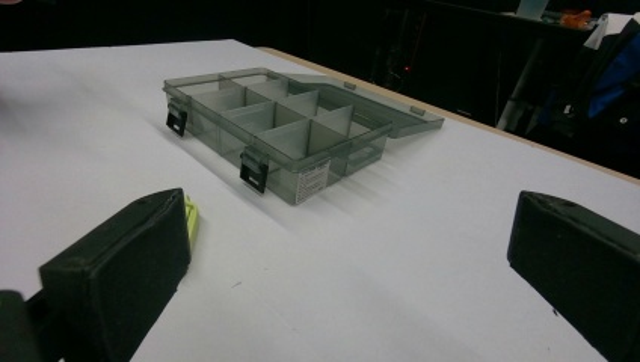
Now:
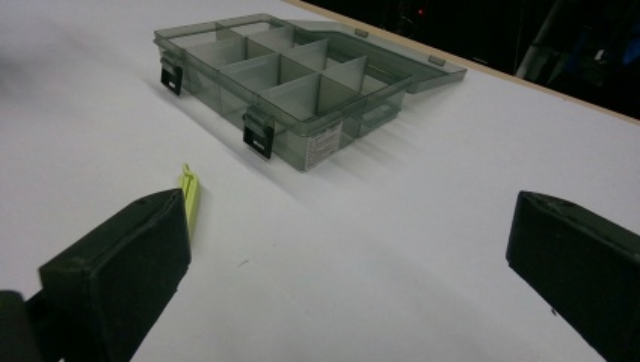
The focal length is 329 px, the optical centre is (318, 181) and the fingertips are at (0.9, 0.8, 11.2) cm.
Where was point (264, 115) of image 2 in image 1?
[260, 153]
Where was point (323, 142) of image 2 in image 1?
[313, 179]
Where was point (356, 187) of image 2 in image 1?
[343, 220]
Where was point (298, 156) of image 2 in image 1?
[289, 191]
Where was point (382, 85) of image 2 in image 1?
[366, 130]
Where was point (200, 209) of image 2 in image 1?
[198, 236]
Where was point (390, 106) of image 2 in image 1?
[373, 148]
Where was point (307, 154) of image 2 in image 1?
[297, 189]
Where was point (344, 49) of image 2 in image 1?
[333, 98]
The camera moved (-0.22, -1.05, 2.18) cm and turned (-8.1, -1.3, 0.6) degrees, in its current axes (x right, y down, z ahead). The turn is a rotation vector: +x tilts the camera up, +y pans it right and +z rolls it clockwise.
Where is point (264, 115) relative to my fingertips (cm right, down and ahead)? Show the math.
Match in image 1: (260, 153)
Lens distortion: small
Without the rotation = (260, 153) rotated by (8.1, 1.3, -0.6) degrees = (266, 106)
Shift in y = 106 - 115 = -9 px, too small to triangulate
Estimated depth ≈ 21.9 cm
Right of the camera = (x - centre x) * depth / focal length = (264 - 318) * 21.9 / 329 = -3.6 cm
Down from the camera = (y - centre y) * depth / focal length = (115 - 181) * 21.9 / 329 = -4.4 cm
From the fingertips = (right, down, depth) - fingertips = (-3.6, -4.4, 21.9) - (0.9, 0.8, 11.2) = (-4.5, -5.2, 10.7) cm
Between the fingers? no
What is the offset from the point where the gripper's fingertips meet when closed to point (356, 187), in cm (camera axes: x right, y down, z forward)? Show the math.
Match in image 1: (343, 220)
Lens distortion: small
Without the rotation = (343, 220) rotated by (8.1, 1.3, -0.6) degrees = (351, 173)
Shift in y = 173 - 187 = -14 px
Pixels from centre = 173 - 181 = -8 px
Depth = (focal length * move down - pixels from centre * move ahead) / shift = (329 * (-1.05) - (-8) * 2.18) / (-14) = (-345.45 - (-17.44)) / (-14) = -328.01 / (-14) = 23.4 cm
Right of the camera = (x - centre x) * depth / focal length = (356 - 318) * 23.4 / 329 = 2.7 cm
Down from the camera = (y - centre y) * depth / focal length = (187 - 181) * 23.4 / 329 = 0.4 cm
From the fingertips = (right, down, depth) - fingertips = (2.7, 0.4, 23.4) - (0.9, 0.8, 11.2) = (1.8, -0.4, 12.2) cm
Between the fingers? no
